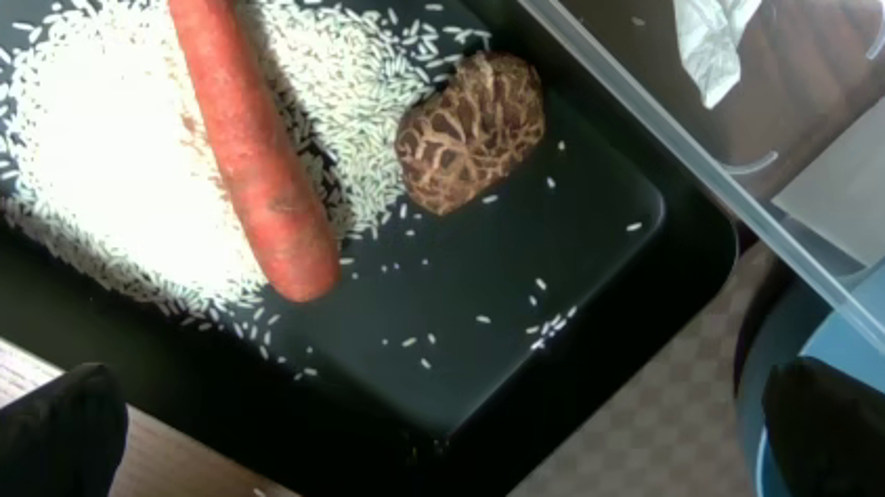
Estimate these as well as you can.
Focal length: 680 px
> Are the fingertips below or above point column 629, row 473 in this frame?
Above.
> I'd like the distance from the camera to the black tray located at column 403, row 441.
30.9 centimeters.
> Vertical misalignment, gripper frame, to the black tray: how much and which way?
18.0 centimeters down.
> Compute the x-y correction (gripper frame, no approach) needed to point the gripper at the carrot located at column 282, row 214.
5.5 centimeters left, then 4.7 centimeters down.
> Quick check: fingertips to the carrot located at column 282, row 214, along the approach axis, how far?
12.7 centimeters.
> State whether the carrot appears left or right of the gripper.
Left.
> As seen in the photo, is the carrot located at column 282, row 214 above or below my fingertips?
Above.
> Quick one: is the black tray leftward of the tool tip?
Yes.
